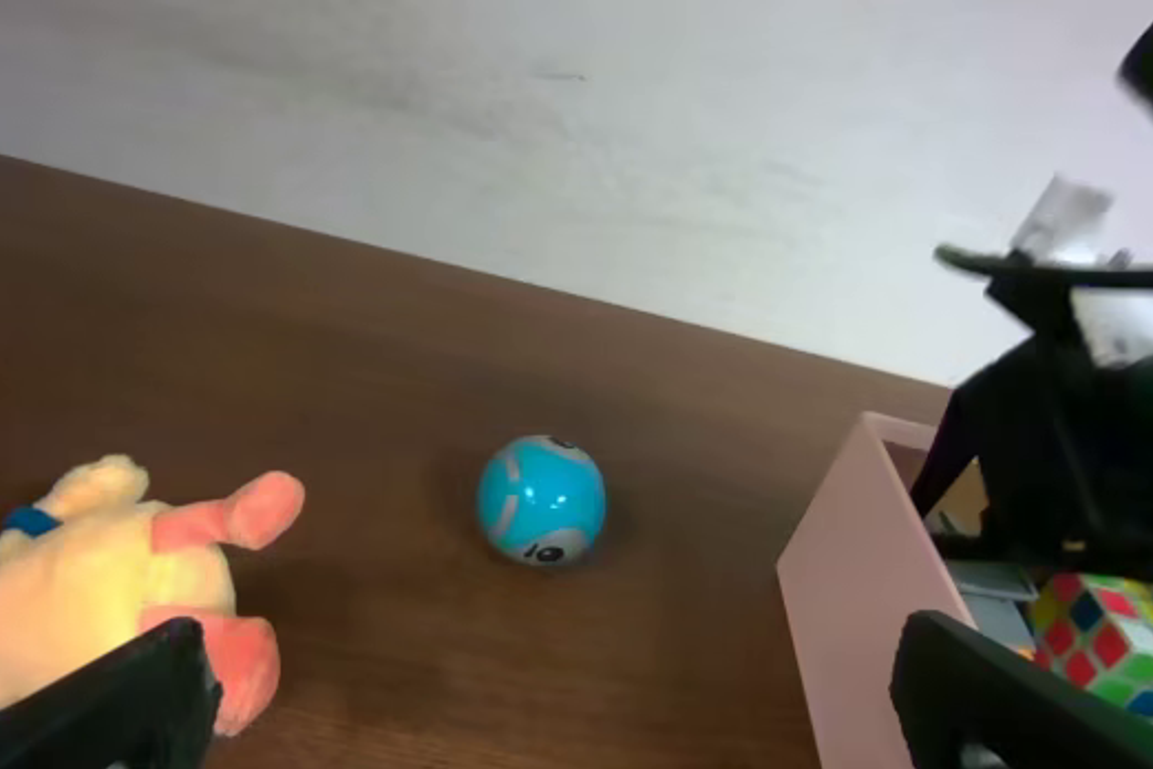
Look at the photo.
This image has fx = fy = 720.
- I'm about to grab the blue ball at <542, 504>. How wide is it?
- Just about 5.7 centimeters.
